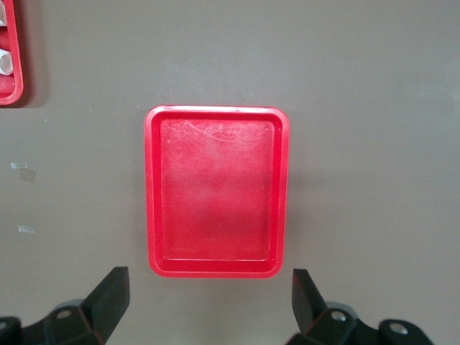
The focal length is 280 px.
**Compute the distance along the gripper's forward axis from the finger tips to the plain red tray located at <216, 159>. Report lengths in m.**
0.39

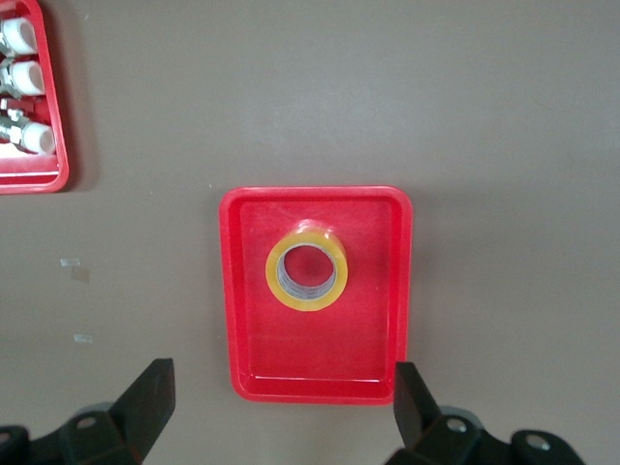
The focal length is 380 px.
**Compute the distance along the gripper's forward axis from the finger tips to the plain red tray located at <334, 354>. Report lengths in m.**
0.40

